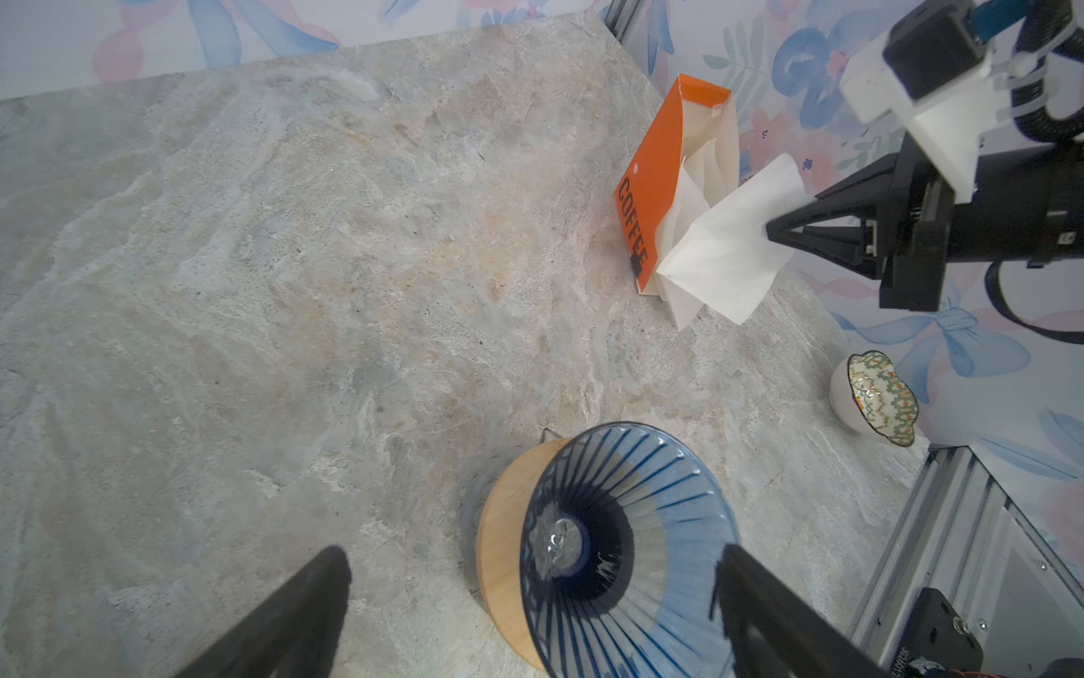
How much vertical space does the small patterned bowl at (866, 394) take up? As it sits, the small patterned bowl at (866, 394) is 40 millimeters tall.
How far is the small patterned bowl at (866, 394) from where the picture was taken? Measured from the camera, the small patterned bowl at (866, 394) is 444 millimeters away.
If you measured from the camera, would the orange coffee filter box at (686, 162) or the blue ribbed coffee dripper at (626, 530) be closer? Between the orange coffee filter box at (686, 162) and the blue ribbed coffee dripper at (626, 530), the one closer to the camera is the blue ribbed coffee dripper.
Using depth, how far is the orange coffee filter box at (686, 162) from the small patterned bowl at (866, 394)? Between the orange coffee filter box at (686, 162) and the small patterned bowl at (866, 394), the distance is 341 millimeters.
